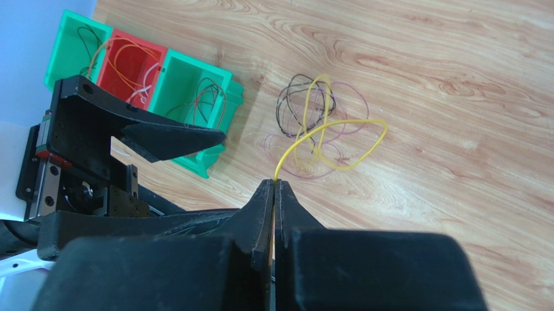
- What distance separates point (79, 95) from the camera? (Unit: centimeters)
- Point (79, 95) sits about 18.0 centimeters away.
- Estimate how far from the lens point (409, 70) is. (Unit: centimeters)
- Approximately 41.4 centimeters.
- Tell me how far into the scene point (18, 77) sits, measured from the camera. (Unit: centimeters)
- Around 56.6 centimeters.
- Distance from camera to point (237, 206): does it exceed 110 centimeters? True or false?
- False
